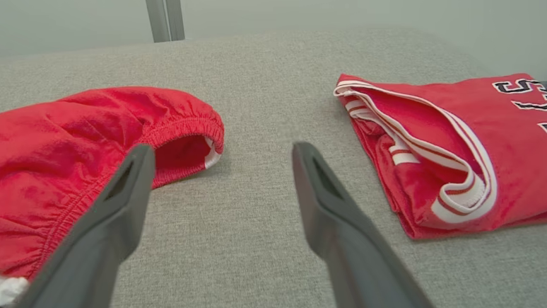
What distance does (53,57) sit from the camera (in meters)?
0.434

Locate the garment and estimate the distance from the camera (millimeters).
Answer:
(40, 156), 218 millimeters

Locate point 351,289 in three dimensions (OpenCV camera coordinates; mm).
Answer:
(15, 26, 74)

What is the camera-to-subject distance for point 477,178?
233 mm

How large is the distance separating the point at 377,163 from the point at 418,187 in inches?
1.51

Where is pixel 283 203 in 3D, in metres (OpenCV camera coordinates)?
(0.007, 0.036, 0.264)

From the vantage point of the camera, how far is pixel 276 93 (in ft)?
1.197

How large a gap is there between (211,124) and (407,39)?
363 mm

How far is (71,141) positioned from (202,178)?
0.335 feet

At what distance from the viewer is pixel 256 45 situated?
0.462m

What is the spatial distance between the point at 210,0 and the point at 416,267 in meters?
0.673

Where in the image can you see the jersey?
[478, 149]

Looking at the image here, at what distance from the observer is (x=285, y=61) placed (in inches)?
16.69

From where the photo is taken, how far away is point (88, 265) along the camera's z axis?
2.56 inches

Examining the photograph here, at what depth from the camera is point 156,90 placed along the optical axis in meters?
0.261

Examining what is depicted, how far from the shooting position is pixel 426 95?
331 millimetres

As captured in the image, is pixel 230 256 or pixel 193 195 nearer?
pixel 230 256

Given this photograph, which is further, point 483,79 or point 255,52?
point 255,52

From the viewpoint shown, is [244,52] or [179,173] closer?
[179,173]
